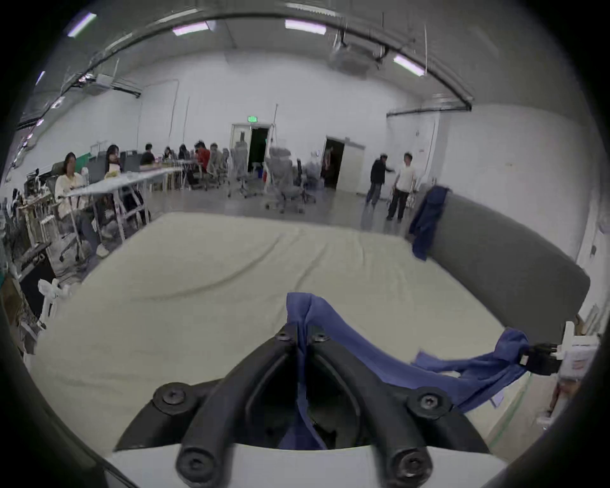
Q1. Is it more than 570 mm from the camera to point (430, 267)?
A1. yep

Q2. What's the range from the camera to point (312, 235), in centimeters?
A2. 112.8 cm

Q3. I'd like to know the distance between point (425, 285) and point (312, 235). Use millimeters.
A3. 729 mm

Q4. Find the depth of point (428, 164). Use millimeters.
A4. 5918 mm

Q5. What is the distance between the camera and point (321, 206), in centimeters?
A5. 413.8 cm

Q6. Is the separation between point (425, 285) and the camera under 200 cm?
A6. yep

